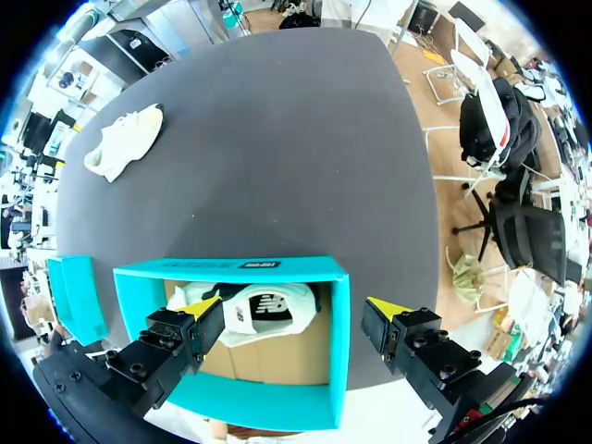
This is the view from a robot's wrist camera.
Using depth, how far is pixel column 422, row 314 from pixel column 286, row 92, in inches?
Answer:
17.3 in.
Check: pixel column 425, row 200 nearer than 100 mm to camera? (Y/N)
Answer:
N.
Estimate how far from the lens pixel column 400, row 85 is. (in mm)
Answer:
331 mm.
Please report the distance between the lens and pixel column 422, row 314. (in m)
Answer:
0.071 m.
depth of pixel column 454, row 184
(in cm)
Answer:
103.4 cm.
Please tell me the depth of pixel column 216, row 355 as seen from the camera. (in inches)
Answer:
13.5 in.
